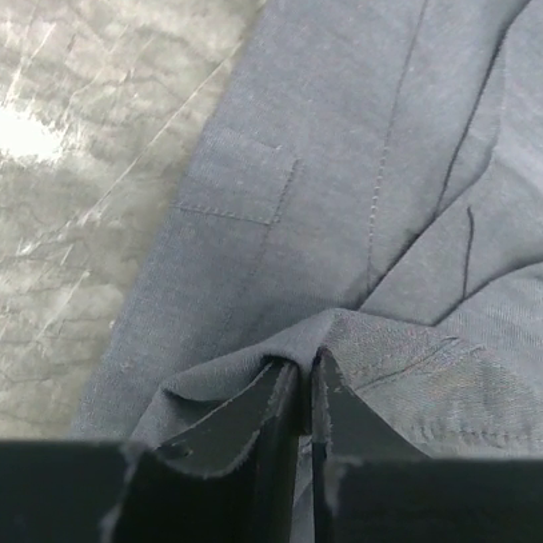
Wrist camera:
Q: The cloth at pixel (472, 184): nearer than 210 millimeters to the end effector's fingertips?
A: yes
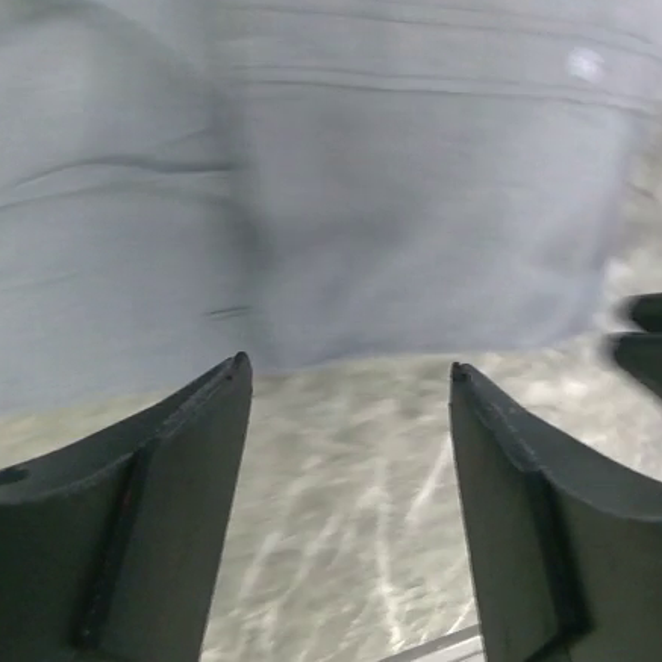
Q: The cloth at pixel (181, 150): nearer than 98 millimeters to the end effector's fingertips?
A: no
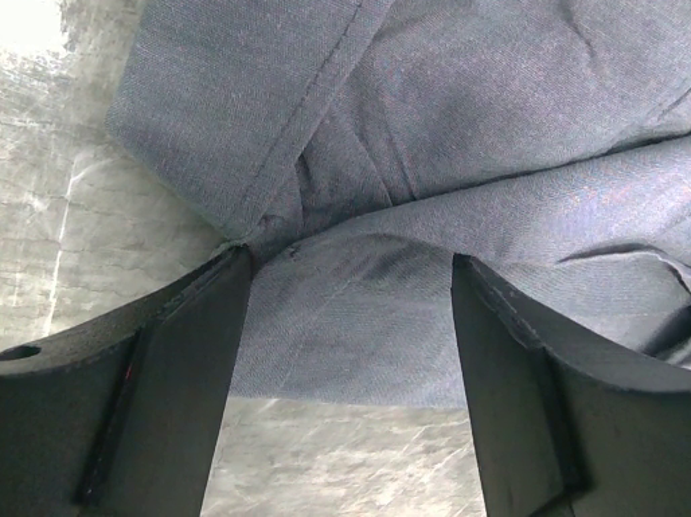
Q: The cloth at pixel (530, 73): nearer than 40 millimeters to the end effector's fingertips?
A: no
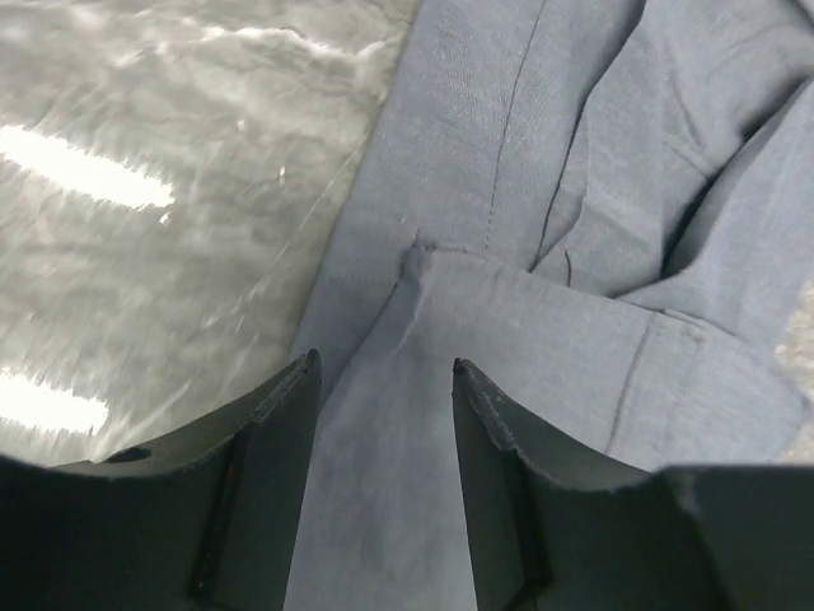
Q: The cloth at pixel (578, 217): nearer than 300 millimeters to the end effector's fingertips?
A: yes
